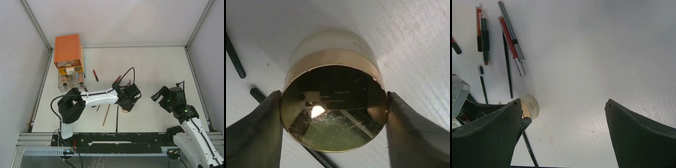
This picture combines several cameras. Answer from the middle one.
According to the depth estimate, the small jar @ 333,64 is 124 mm from the camera.
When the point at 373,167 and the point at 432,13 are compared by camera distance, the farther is the point at 373,167.
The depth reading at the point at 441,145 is 76 mm.
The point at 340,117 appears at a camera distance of 135 mm.
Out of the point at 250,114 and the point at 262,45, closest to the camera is the point at 250,114.
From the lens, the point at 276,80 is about 177 mm away.
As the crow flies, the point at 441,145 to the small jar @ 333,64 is 63 mm.
